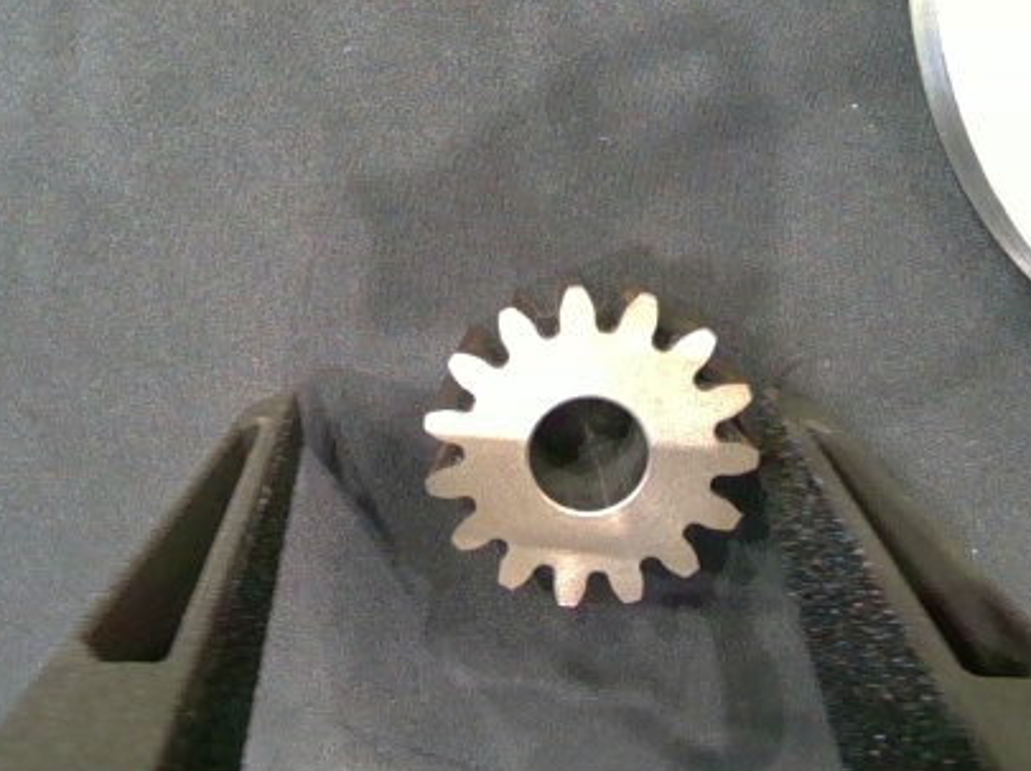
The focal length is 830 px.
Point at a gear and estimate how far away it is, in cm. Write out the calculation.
Pixel: (589, 444)
Opposite edges: (442, 450), (742, 438)
Size in the image = √((742 − 442)² + (450 − 438)²) = 300 px
Real size ≈ 4.1 cm
Depth = focal length × real size ÷ size in the image = 830 × 4.1 ÷ 300 = 11.3 cm
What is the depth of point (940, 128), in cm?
11.2
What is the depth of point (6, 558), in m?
0.14
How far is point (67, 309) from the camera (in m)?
0.13
